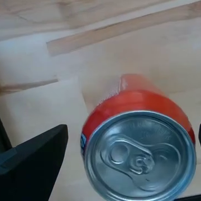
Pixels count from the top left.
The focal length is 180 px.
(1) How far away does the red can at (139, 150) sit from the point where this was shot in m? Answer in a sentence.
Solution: From the viewpoint of this photo, the red can at (139, 150) is 0.088 m away.
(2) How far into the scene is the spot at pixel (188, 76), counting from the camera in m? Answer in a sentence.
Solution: The camera sees the spot at pixel (188, 76) at a depth of 0.190 m.
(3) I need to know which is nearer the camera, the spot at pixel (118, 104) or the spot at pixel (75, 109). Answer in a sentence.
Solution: Comparing how far the spot at pixel (118, 104) and the spot at pixel (75, 109) are from the camera, the nearer is the spot at pixel (118, 104).
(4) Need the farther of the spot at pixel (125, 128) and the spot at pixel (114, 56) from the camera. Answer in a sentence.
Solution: Of the spot at pixel (125, 128) and the spot at pixel (114, 56), the more distant from the viewpoint is the spot at pixel (114, 56).
